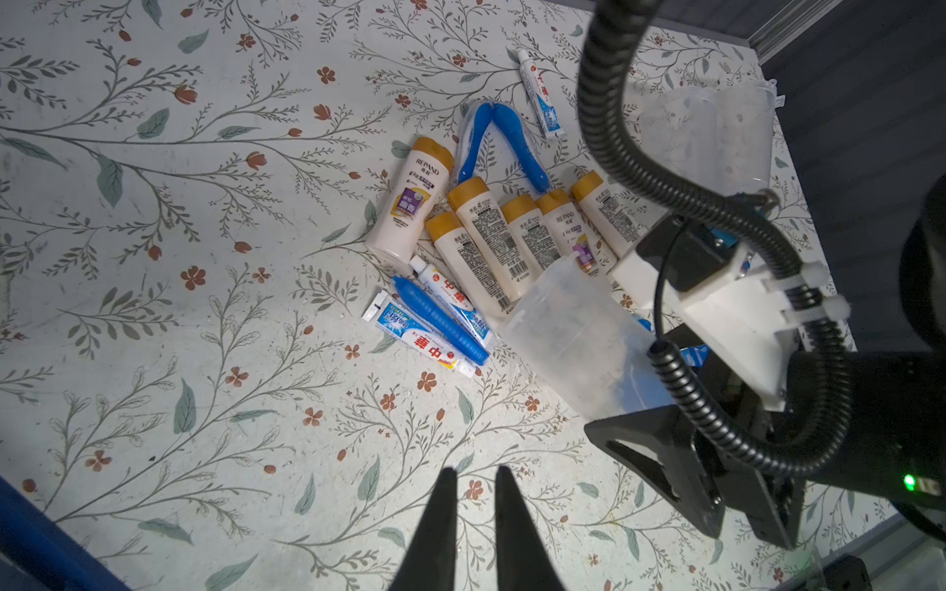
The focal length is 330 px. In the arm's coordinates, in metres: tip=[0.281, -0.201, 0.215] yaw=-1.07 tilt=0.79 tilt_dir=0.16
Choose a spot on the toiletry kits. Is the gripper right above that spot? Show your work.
Toiletry kits: pixel (481, 240)
Where the gripper would land: (395, 423)
Error right in the picture ≈ 0.066 m
Error up in the picture ≈ 0.151 m
Picture right, in the arm's axes = (cos(yaw), sin(yaw)) = (cos(-1.07), sin(-1.07)) = (0.480, -0.877)
Picture up, in the arm's axes = (-sin(yaw), cos(yaw)) = (0.877, 0.480)
Move = error right × picture right + error up × picture up = 0.066 × (0.480, -0.877) + 0.151 × (0.877, 0.480) = (0.164, 0.015) m
Target = tip + move = (0.281, -0.201) + (0.164, 0.015) = (0.445, -0.186) m
Distance to move = √(0.164² + 0.015²) = 0.165 m
Lined up (within 0.02 m)? 0.165 ≥ 0.02, so no
